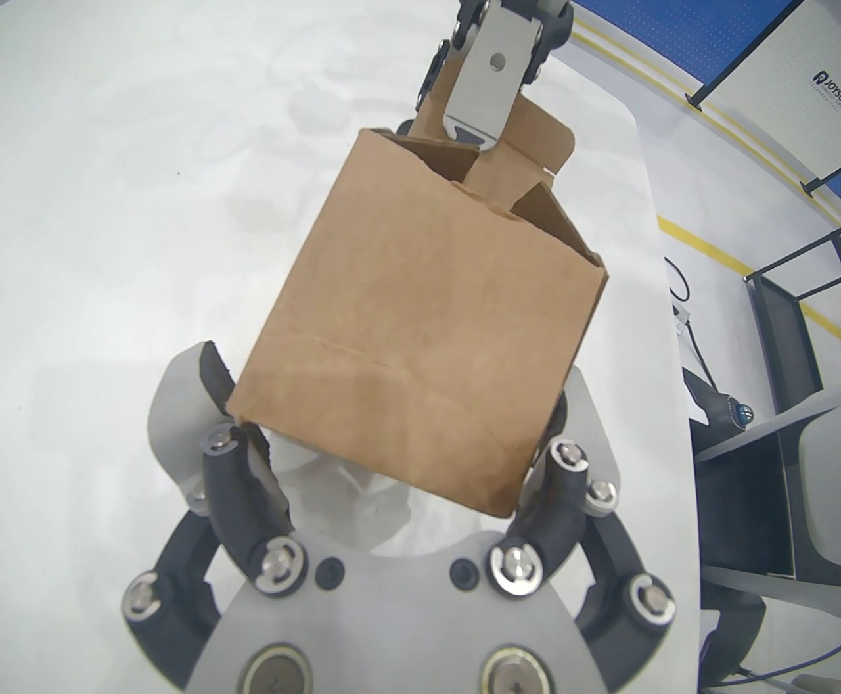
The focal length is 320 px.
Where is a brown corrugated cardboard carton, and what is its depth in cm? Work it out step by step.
Pixel: (381, 386)
Endpoints: (312, 229), (581, 338)
Size in the image = √((581 - 312)² + (338 - 229)²) = 290 px
True size ≈ 8.0 cm
Distance = focal length · true size / size in the image = 320 · 8.0 / 290 = 8.8 cm
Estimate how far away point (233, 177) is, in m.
0.182
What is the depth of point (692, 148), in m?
1.839
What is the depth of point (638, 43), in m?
2.043
